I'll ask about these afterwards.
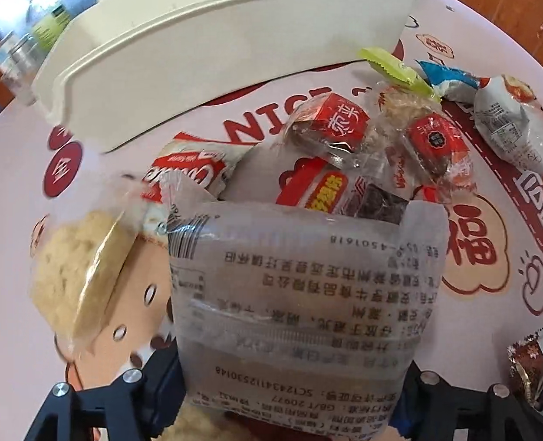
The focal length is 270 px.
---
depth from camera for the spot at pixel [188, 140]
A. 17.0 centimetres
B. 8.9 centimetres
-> A. 17.0 centimetres
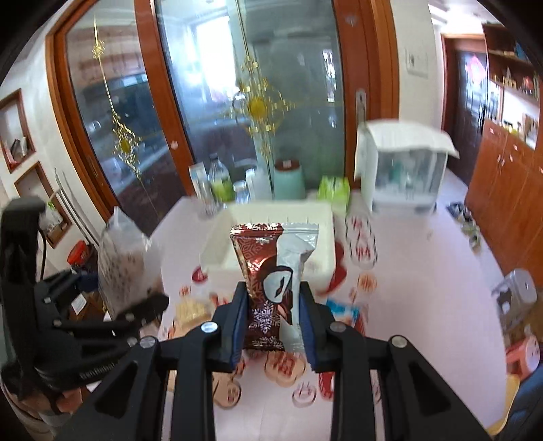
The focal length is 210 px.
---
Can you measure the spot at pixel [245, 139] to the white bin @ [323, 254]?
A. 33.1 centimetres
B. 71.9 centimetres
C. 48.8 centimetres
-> C. 48.8 centimetres
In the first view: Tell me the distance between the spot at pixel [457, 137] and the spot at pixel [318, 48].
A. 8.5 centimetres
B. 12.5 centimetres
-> B. 12.5 centimetres
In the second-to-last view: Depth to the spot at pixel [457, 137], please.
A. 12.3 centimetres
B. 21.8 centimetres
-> A. 12.3 centimetres
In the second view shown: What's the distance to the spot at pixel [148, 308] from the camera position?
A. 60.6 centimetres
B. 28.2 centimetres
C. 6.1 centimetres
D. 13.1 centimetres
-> D. 13.1 centimetres
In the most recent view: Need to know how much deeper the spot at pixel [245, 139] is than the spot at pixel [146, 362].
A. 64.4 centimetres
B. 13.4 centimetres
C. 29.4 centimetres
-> A. 64.4 centimetres
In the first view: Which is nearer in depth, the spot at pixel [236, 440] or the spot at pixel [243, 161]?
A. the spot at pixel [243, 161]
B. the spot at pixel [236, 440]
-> B. the spot at pixel [236, 440]
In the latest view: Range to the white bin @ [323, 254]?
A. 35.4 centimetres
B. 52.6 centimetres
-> B. 52.6 centimetres
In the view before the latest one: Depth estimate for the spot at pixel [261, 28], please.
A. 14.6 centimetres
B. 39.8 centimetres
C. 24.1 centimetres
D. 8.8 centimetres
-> A. 14.6 centimetres
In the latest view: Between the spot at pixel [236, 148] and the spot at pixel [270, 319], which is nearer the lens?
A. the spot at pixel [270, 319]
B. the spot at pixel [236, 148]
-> A. the spot at pixel [270, 319]
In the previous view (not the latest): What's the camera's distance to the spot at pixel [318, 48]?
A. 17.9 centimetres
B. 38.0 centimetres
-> A. 17.9 centimetres
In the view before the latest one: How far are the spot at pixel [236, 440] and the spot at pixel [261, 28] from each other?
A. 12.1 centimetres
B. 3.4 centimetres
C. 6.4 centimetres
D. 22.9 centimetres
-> D. 22.9 centimetres
